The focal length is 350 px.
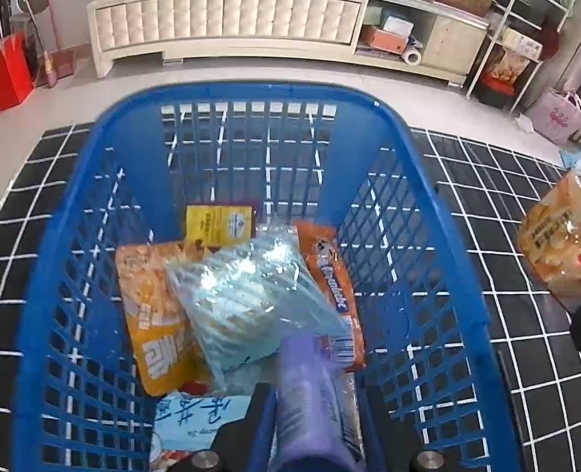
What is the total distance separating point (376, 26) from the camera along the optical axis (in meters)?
1.274

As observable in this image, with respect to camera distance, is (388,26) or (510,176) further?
(388,26)

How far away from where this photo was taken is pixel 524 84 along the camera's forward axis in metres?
1.343

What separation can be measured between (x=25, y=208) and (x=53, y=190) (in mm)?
36

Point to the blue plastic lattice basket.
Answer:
(424,239)

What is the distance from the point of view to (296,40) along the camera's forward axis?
1.281 meters

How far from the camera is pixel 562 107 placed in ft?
4.117

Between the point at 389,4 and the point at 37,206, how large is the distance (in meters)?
1.455

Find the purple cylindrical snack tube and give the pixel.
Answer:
[316, 416]

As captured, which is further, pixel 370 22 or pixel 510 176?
pixel 370 22

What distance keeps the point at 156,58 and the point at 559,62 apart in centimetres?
187.9

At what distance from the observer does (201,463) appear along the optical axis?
0.067 metres

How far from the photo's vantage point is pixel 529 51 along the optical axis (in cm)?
117.6

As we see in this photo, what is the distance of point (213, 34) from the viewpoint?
3.975 ft

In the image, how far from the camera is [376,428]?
0.082 metres

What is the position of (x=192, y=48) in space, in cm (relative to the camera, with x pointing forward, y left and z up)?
(124.4, 39.9, 77.7)

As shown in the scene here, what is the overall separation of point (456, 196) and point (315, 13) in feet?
3.901

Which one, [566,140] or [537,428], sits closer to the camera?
[537,428]

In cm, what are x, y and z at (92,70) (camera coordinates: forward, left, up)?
(131.3, 91.5, 81.4)
